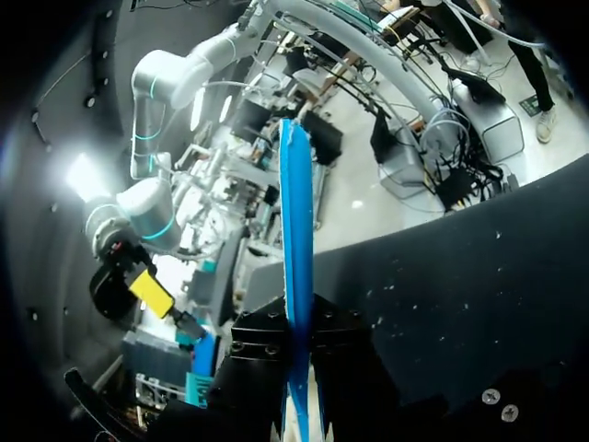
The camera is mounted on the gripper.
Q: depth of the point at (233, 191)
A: ~157.0 in
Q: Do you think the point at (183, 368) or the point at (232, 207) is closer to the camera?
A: the point at (183, 368)
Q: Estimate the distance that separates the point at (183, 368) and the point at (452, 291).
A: ~72.9 in
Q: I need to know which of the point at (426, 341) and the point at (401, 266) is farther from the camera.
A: the point at (401, 266)
